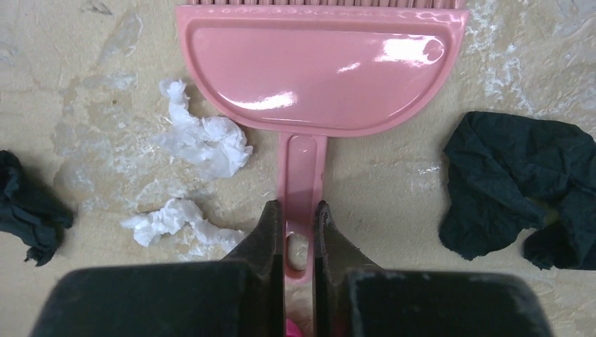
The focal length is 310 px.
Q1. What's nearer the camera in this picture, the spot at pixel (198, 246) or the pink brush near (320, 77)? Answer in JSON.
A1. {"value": "pink brush near (320, 77)"}

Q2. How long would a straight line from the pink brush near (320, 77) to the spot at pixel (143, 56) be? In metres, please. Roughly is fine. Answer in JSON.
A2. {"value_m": 0.09}

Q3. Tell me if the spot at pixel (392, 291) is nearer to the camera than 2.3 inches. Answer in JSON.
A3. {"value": true}

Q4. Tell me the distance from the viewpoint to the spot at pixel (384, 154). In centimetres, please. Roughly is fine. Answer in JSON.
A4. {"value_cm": 14}

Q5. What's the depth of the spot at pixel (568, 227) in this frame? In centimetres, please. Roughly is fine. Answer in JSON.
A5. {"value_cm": 12}

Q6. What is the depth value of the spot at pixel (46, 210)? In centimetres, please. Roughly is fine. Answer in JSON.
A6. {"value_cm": 17}

